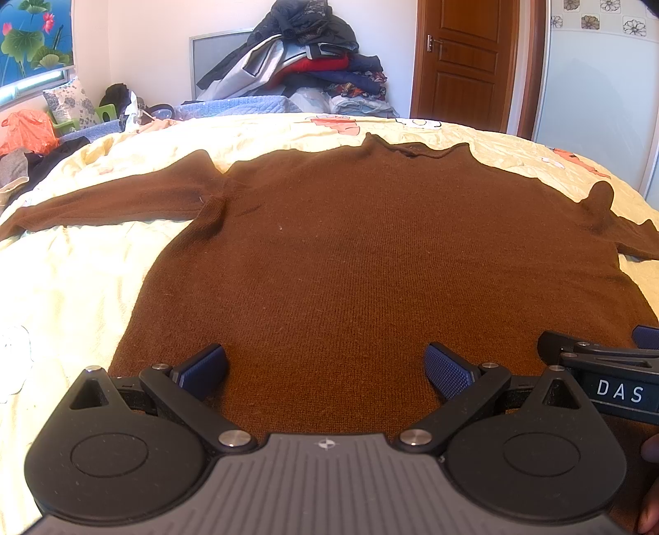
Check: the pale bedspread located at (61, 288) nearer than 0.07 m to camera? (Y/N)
N
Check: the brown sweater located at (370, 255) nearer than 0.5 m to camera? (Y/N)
Y
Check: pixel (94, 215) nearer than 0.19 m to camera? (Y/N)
N
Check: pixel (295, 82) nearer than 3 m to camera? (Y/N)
Y
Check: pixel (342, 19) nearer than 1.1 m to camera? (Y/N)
N
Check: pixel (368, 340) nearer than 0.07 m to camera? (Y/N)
N
